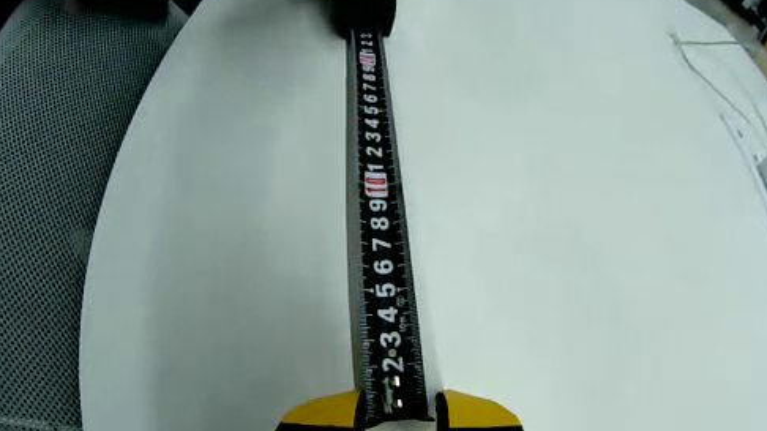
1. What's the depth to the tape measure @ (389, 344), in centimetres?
12.3
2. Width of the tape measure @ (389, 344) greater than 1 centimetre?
yes
